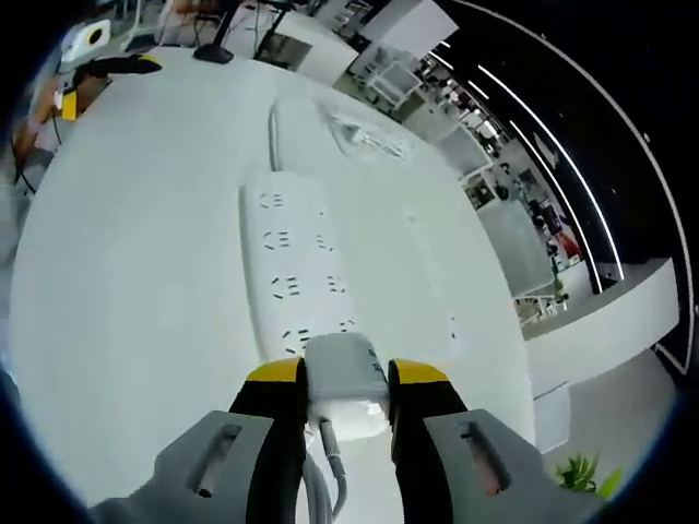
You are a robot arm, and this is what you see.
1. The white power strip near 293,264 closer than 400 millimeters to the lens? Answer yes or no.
Yes.
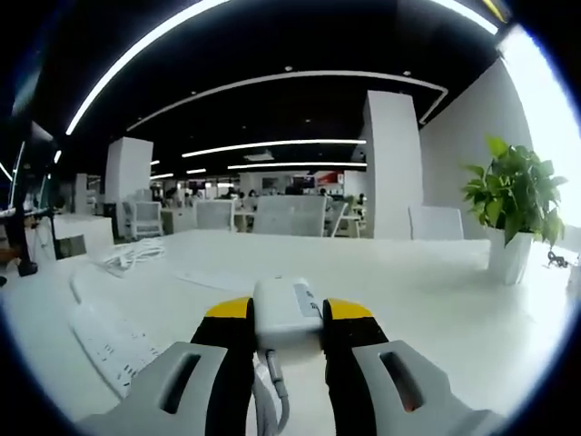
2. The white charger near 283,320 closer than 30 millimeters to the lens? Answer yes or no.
No.
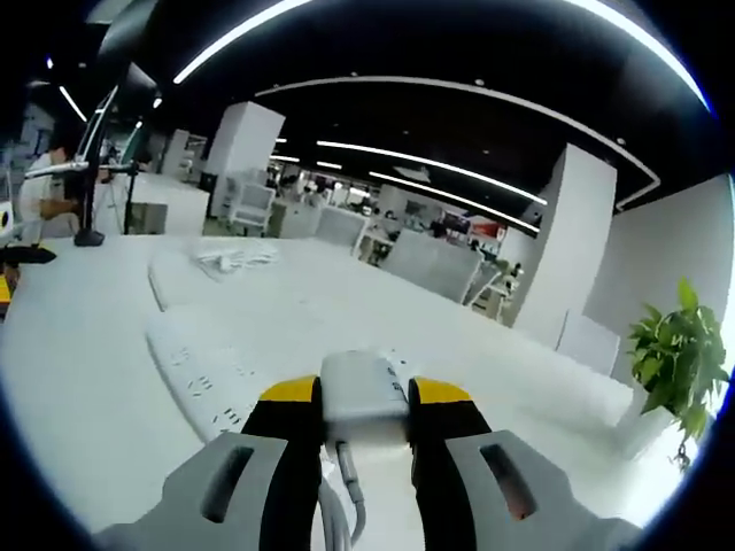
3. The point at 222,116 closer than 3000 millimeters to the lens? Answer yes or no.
No.
